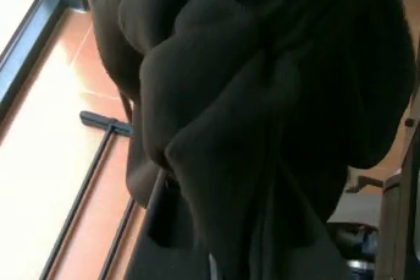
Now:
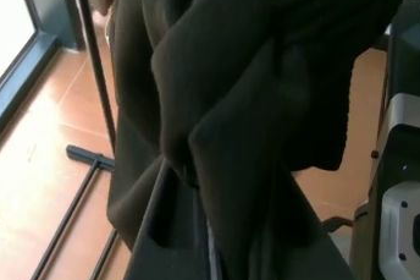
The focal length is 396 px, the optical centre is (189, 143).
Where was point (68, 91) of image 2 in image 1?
[78, 53]
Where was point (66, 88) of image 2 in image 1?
[75, 51]
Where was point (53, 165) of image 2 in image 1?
[67, 132]
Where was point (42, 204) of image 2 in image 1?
[59, 172]
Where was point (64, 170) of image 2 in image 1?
[79, 136]
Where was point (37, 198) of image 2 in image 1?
[54, 166]
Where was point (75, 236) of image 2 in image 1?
[94, 203]
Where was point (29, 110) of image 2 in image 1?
[40, 76]
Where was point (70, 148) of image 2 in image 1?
[83, 114]
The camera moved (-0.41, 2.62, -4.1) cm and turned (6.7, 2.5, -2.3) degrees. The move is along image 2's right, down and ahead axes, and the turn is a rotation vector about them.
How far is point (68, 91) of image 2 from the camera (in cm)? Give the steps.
In image 1: (78, 53)
Lens distortion: small
Without the rotation = (78, 53) rotated by (-6.7, -2.5, 2.3) degrees = (64, 95)
Shift in x = 64 - 68 = -4 px, too small to triangulate
Estimated depth ≈ 159.3 cm
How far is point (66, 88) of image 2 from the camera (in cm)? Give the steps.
In image 1: (75, 51)
Lens distortion: small
Without the rotation = (75, 51) rotated by (-6.7, -2.5, 2.3) degrees = (61, 93)
Shift in x = 61 - 66 = -5 px, too small to triangulate
Estimated depth ≈ 160.1 cm
